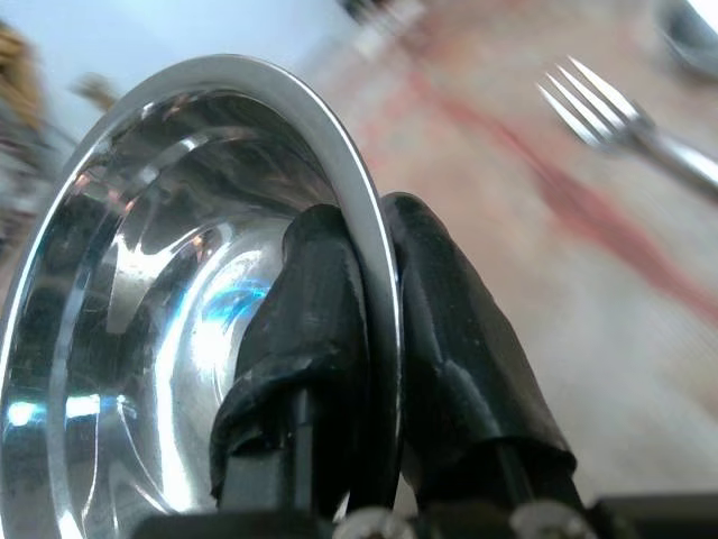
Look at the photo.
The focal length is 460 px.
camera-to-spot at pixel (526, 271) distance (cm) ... 15.8
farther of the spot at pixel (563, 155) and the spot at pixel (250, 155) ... spot at pixel (563, 155)
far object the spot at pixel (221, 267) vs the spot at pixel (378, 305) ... spot at pixel (221, 267)
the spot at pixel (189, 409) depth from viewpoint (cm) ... 14.8
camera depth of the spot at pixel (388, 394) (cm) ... 6.1
